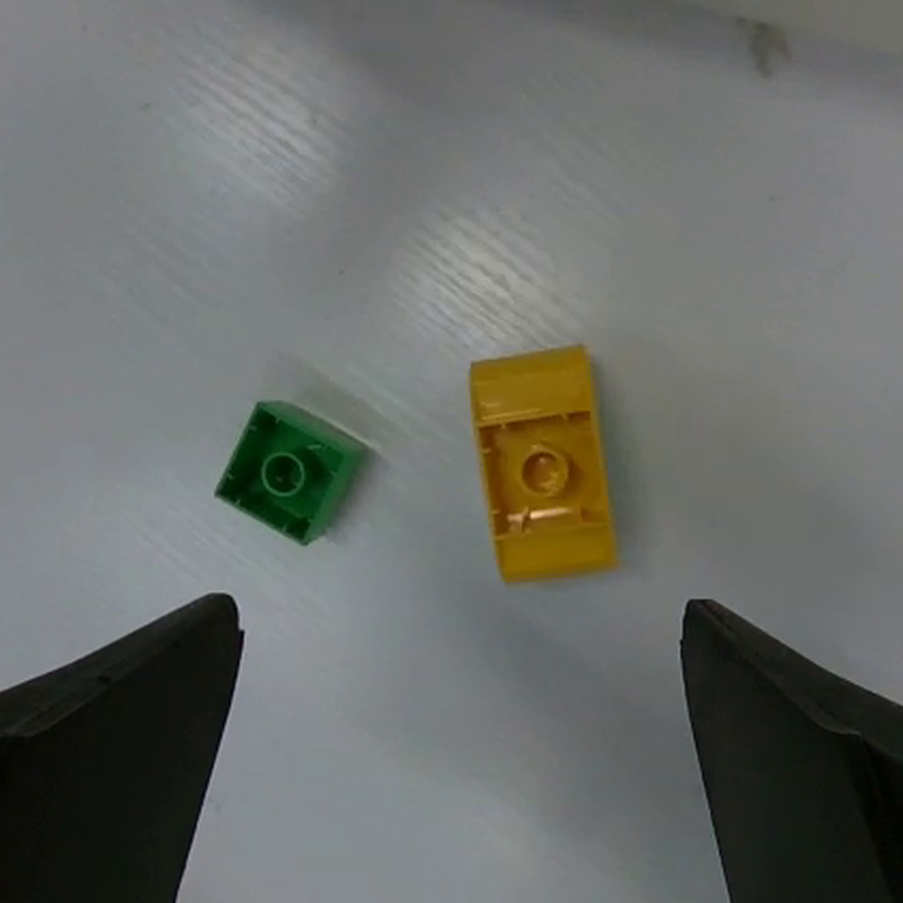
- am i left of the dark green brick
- No
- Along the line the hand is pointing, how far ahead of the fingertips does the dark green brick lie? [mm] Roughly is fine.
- 91 millimeters
